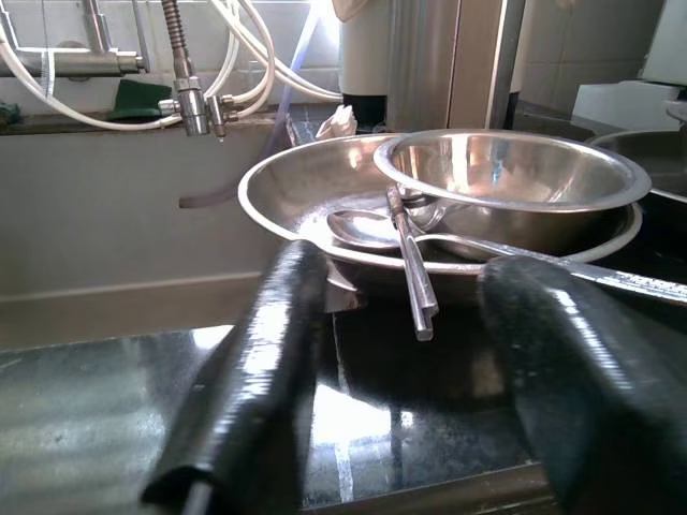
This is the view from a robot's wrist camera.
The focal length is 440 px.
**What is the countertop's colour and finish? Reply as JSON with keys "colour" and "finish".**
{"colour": "black", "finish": "glossy"}

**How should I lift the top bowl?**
Grip it by the rim and lift it straight up, keeping clear of the utensils beside it.

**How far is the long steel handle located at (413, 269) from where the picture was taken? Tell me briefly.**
Looks like 141 millimetres.

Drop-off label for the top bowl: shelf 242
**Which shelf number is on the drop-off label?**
Shelf 242

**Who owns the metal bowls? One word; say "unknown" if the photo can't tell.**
Unknown

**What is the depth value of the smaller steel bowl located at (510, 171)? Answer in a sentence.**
I'd say 244 millimetres.

